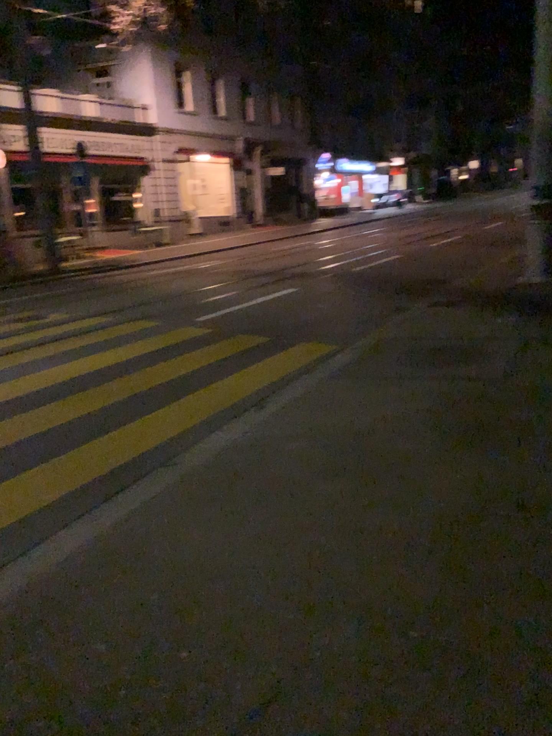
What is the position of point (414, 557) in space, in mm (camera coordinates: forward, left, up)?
(2809, -639, -908)

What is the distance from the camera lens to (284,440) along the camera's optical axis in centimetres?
451

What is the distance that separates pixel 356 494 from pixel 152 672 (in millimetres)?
1613

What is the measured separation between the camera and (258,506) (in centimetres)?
351

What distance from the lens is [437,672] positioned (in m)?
2.10

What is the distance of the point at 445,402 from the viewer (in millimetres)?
4883

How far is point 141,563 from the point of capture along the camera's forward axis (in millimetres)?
3020

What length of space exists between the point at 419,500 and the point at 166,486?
1.60 m

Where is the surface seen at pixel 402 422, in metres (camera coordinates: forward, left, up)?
(4.55, -0.95, -0.47)

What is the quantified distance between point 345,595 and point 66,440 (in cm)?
297

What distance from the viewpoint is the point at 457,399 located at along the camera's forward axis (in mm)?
4918

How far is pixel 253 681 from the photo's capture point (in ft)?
6.97

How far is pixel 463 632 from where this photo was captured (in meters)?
2.28

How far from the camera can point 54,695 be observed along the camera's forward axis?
2.14 m

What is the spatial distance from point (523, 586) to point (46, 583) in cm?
216

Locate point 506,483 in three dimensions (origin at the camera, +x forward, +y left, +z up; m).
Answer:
(3.46, -1.31, -0.70)

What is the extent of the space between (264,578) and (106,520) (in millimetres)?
1207
